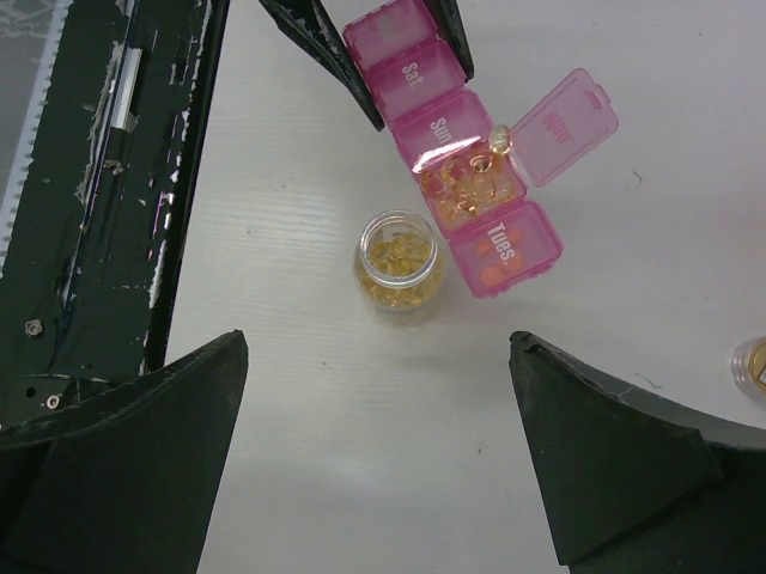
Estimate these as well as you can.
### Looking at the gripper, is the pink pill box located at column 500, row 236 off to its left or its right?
For the pink pill box located at column 500, row 236, it's right.

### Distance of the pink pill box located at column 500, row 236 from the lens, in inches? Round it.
7 inches from the camera.

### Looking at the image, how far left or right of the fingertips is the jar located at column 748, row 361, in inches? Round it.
Best guess: 9 inches to the right.

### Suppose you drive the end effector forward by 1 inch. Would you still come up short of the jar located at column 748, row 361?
Yes.

